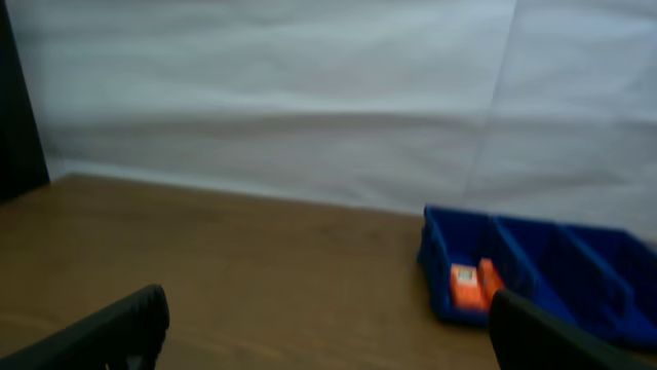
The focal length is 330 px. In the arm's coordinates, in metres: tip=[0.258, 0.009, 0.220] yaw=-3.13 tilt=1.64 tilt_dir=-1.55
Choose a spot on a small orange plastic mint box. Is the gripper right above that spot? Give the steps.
Small orange plastic mint box: pixel (468, 299)
Going straight down, the gripper lands: below the picture
Error right in the picture: about 0.184 m
Error up in the picture: about 0.251 m
Picture right, in the arm's axes = (cos(yaw), sin(yaw)) = (cos(-3.13), sin(-3.13)) = (-1.000, -0.012)
Picture up, in the arm's axes = (-sin(yaw), cos(yaw)) = (0.012, -1.000)
Move = error right * picture right + error up * picture up = 0.184 * (-1.000, -0.012) + 0.251 * (0.012, -1.000) = (-0.181, -0.253) m
Target = tip + move = (0.258, 0.009) + (-0.181, -0.253) = (0.077, -0.244) m
Length of the move = sqrt((-0.181)^2 + (-0.253)^2) = 0.311 m
Lined up (within 0.02 m)? 0.311 >= 0.02, so no
